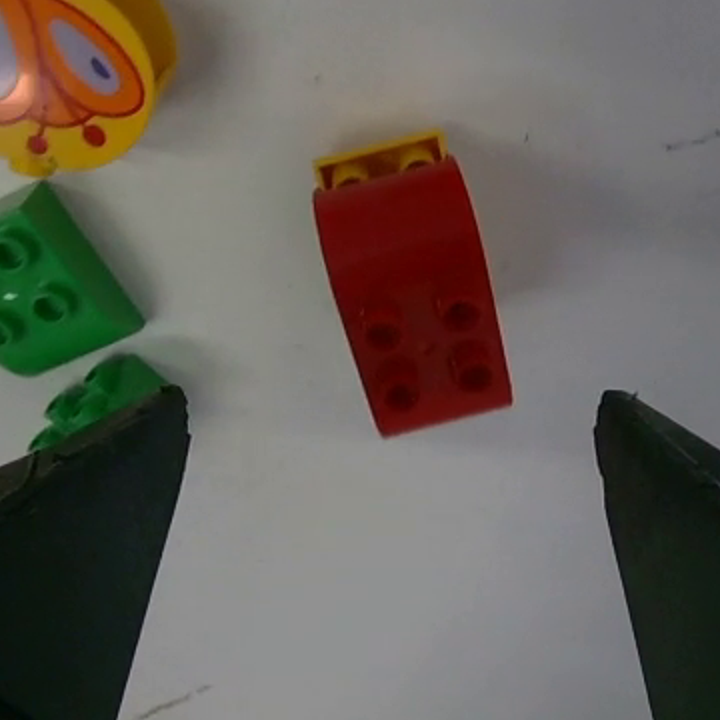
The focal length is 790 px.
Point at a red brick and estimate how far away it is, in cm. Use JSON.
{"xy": [415, 309], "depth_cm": 16.2}
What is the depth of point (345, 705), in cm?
32.0
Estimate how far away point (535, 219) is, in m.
0.218
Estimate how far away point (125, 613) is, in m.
0.119
